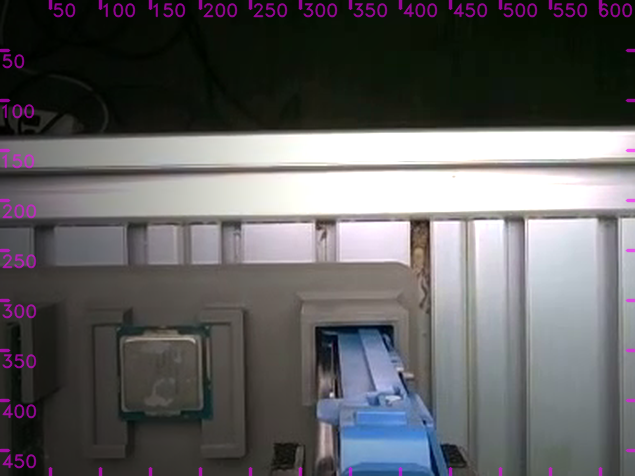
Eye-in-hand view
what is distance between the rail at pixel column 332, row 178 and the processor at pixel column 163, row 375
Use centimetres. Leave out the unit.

10.5

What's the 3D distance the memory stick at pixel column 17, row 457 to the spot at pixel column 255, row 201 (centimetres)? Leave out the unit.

13.4

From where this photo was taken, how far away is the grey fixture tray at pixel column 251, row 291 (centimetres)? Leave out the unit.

26.8

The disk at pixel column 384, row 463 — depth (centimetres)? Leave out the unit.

11.7

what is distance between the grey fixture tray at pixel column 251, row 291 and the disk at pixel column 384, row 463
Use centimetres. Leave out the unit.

15.7

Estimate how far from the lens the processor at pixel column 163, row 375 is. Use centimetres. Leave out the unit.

25.7

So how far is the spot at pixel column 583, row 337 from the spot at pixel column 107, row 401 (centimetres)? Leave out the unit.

19.9

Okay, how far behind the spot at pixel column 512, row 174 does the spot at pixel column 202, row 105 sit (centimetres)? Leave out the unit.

82.7

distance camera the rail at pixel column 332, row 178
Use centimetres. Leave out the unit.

27.5

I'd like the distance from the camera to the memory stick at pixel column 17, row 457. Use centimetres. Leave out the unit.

24.8

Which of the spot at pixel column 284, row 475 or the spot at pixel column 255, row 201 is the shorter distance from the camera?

spot at pixel column 284, row 475

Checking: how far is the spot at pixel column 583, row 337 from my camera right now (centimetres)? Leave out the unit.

27.4

